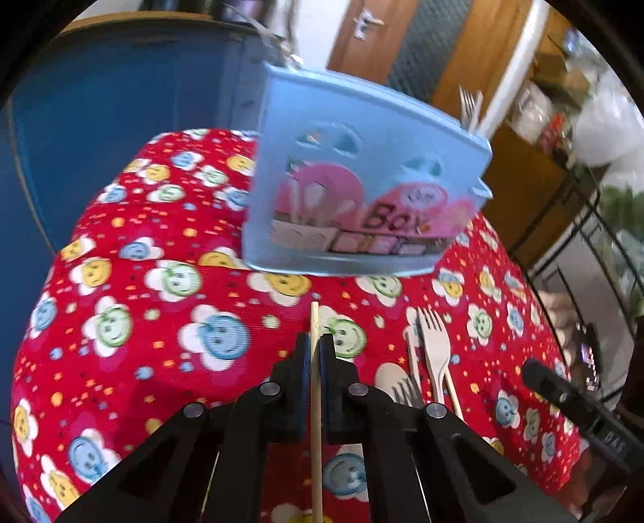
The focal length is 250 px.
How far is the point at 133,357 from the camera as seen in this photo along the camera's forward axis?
10.8 centimetres

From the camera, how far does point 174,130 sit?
21.26 inches

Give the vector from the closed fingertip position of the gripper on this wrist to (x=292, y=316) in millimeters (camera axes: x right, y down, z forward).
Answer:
(-14, -10, 19)

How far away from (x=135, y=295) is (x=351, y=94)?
0.17 m

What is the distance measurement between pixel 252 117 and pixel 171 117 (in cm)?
71.9

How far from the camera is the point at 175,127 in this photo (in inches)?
21.11

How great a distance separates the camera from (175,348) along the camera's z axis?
11.9cm

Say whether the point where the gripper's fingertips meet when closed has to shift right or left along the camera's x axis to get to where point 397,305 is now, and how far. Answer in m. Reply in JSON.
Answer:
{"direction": "right", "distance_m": 0.059}

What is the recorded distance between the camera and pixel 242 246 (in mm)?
199

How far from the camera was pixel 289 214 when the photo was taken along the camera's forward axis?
146 mm

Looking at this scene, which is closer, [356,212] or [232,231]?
[356,212]

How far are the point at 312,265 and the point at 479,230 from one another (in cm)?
31.1

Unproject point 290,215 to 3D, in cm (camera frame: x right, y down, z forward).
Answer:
(-1.6, -3.6, 14.6)

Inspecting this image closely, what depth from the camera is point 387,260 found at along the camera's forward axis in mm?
198

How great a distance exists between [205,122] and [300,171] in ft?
2.75

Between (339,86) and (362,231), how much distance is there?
3.81 inches

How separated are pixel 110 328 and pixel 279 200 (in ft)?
0.43

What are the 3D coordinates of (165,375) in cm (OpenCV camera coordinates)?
(-8.3, 5.5, 11.0)

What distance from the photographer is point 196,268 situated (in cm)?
15.8

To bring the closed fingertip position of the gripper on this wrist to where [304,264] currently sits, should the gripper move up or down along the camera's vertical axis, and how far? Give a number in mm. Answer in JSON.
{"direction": "up", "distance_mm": 43}

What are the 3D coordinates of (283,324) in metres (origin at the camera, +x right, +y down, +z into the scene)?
(-0.020, 0.029, 0.146)

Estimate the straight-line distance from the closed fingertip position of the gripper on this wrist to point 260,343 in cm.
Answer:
3.3

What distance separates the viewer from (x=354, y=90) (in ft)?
0.29

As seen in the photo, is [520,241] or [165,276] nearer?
[165,276]

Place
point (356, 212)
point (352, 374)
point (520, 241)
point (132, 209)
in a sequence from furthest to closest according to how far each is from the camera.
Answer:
point (520, 241), point (132, 209), point (356, 212), point (352, 374)

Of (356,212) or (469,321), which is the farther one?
(469,321)

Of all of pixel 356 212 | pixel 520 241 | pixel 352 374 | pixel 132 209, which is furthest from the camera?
pixel 520 241
